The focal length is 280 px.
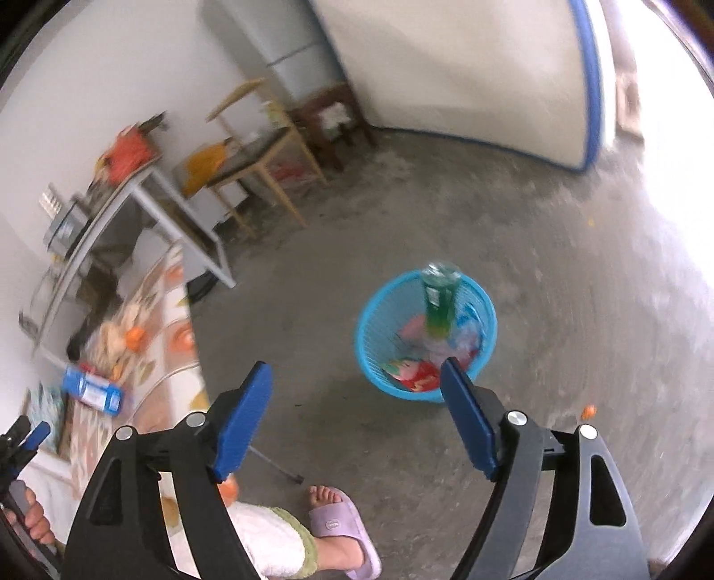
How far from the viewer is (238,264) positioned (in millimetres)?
1336

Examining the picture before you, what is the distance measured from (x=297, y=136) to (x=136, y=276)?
47.52 inches

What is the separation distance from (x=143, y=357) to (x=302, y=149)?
118.4 cm

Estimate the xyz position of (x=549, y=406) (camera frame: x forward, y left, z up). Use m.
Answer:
(0.432, -0.409, -0.233)

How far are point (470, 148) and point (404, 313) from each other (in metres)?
0.952

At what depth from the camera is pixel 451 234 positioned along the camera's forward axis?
32.10 inches

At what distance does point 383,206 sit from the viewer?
41.60 inches

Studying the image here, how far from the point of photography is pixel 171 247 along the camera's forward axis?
52.9 centimetres

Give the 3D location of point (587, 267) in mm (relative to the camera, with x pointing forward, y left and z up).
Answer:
(534, -626, 72)

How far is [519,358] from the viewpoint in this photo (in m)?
0.523

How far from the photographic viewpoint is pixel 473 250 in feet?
2.443

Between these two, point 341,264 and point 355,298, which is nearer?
point 355,298

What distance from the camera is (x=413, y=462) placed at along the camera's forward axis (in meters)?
0.503

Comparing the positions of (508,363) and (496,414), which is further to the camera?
(508,363)

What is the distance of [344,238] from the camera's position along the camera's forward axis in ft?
3.427

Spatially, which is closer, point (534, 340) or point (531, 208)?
point (534, 340)

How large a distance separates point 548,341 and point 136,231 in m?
2.356

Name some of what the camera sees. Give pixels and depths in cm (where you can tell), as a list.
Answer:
- purple slipper (339, 527): 42.3 cm
- blue mesh basket (363, 333)
- green bottle (440, 301): 45.5 cm
- white metal shelf (147, 201): 81.0 cm
- red wrapper (415, 374): 49.5 cm
- large white board (469, 72): 75.8 cm
